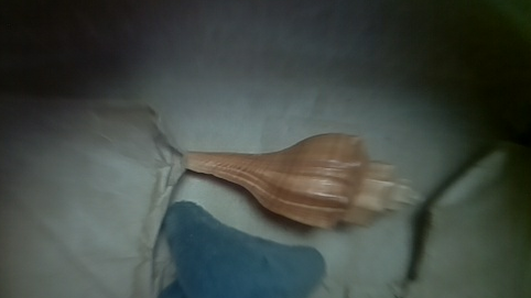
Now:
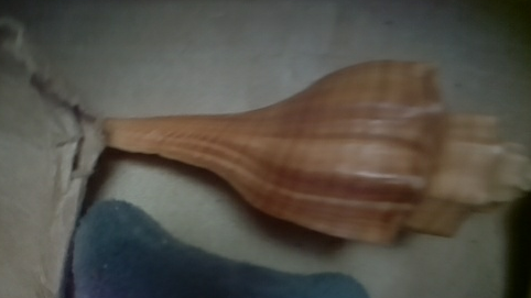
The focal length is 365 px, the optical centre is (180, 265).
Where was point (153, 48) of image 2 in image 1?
[211, 111]
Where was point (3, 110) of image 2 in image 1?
[125, 142]
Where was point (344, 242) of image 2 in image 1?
[311, 227]
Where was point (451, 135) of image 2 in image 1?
[365, 176]
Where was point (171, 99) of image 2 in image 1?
[220, 141]
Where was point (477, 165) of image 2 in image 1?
[378, 191]
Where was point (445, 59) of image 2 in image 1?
[380, 122]
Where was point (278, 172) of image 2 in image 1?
[278, 190]
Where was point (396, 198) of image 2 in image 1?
[334, 206]
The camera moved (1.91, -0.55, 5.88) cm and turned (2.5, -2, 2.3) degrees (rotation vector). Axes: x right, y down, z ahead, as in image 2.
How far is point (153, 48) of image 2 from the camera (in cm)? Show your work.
Same point in image 1: (211, 111)
Lens distortion: too large to triangulate
Depth: about 7.4 cm
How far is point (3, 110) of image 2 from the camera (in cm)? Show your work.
Same point in image 1: (125, 142)
Lens distortion: too large to triangulate
Depth: about 7.2 cm
